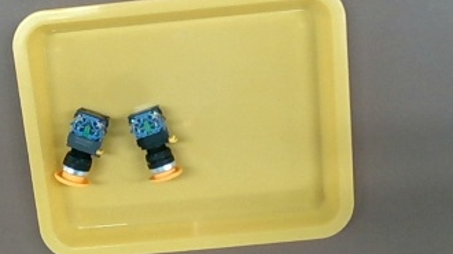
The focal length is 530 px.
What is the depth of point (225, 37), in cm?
55.2
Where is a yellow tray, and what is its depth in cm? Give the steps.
Position in the image: (243, 69)
Edge pixels: (26, 138), (348, 107)
Apparent span = √((348 − 26)² + (138 − 107)²) = 323 px
Actual span ≈ 33.4 cm
Distance from the camera = focal length × actual span / apparent span = 530 × 33.4 / 323 = 54.8 cm
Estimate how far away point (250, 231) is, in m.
0.568
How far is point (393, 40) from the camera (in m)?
0.550
